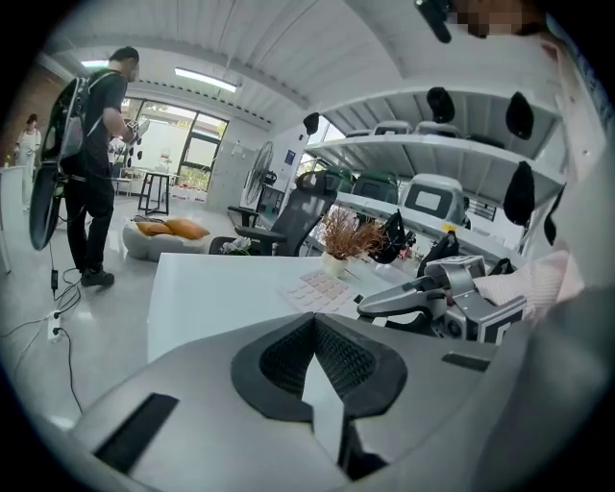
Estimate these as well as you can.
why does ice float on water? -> Water expands as it freezes, so ice is less dense than liquid water.
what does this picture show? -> A fisheye view over a gripper's dark jaws towards a white table in a bright room with shelves, an office chair and a person wearing a backpack.
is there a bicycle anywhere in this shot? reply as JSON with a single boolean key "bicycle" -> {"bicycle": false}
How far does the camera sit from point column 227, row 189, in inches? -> roughly 127.6in
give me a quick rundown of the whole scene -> Fisheye view of a bright workspace with a white table in front, holding a potted reddish-brown plant, a pink keyboard-like item and a grey and black gripper-like device. Behind it are a black office chair, a standing fan and white shelves with bulky items on them. On the left, a person in dark clothes with a backpack stands near cables on the floor, with large windows further back.
